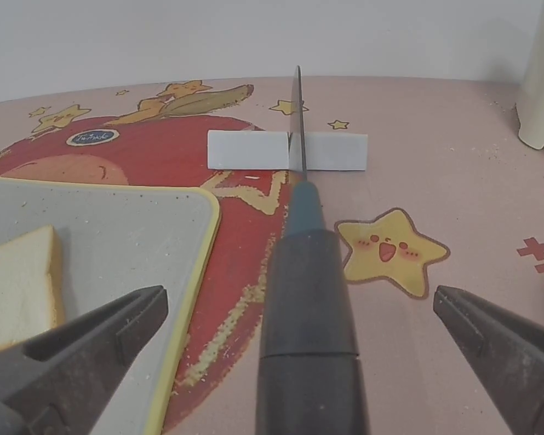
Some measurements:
Input: i need the depth for the spot at <286, 40>
(in inches) Number only.
Output: 13.1
Input: From the camera, how far is the spot at <58, 168>? (in inches) Number only.
Output: 9.0
Input: Estimate how far from the lens the spot at <315, 233> is. (in inches) Number only.
Output: 3.2
Input: Along the viewing direction, how far away is the spot at <529, 151>? (in inches) Number only.
Output: 7.7
Input: Compare the depth of the spot at <497, 36> and the spot at <197, 150>; which is closer to the camera?
Output: spot at <197, 150>
Input: Report the depth value at the spot at <153, 198>. (in inches) Number only.
Output: 7.4
